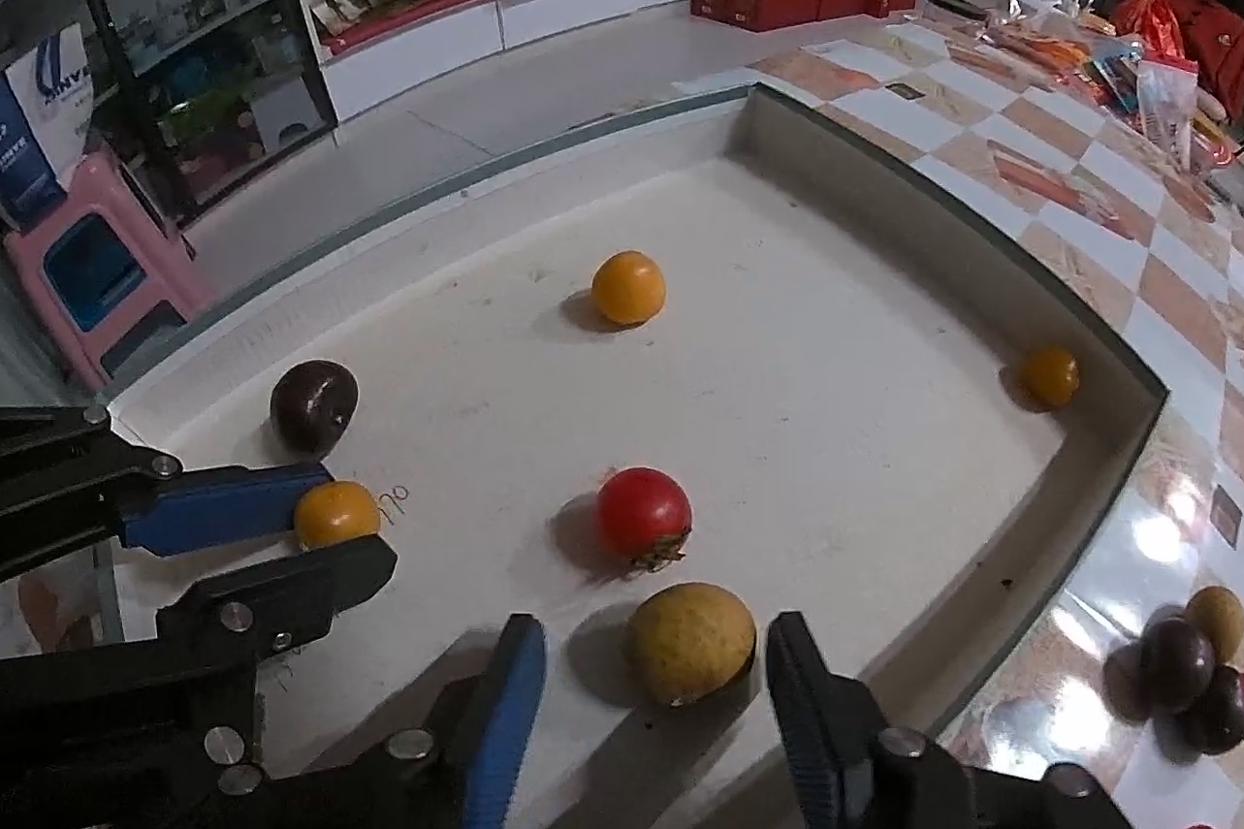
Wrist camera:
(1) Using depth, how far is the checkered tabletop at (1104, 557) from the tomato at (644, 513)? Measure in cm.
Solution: 14.8 cm
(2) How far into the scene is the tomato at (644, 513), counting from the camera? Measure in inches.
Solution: 5.1 in
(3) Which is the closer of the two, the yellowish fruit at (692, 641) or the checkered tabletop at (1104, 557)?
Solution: The yellowish fruit
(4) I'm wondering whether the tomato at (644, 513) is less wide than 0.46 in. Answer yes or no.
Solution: No
